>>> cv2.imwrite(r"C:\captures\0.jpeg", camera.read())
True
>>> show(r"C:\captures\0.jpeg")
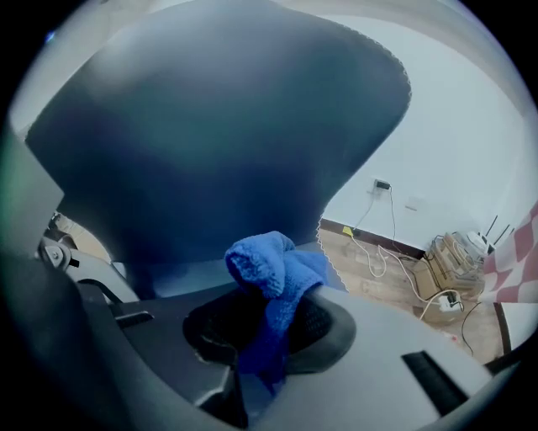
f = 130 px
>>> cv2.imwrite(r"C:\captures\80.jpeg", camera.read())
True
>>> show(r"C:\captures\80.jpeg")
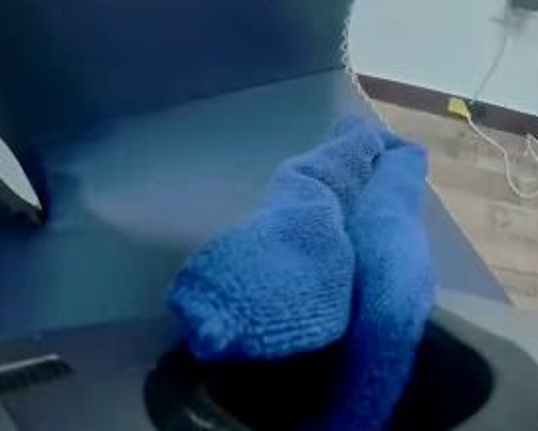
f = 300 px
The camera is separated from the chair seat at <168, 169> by 19.0cm.
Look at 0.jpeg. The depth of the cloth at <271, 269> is 7.8cm.
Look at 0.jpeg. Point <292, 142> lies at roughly 9.0cm from the camera.
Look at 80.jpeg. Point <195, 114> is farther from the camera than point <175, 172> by 3.0cm.
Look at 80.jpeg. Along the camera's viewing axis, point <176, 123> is 21.5cm out.
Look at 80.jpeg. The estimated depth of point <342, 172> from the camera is 10.2cm.
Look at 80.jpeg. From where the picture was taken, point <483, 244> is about 56.7cm away.
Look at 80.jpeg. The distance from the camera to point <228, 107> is 21.7cm.
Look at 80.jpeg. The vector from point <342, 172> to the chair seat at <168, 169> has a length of 12.5cm.
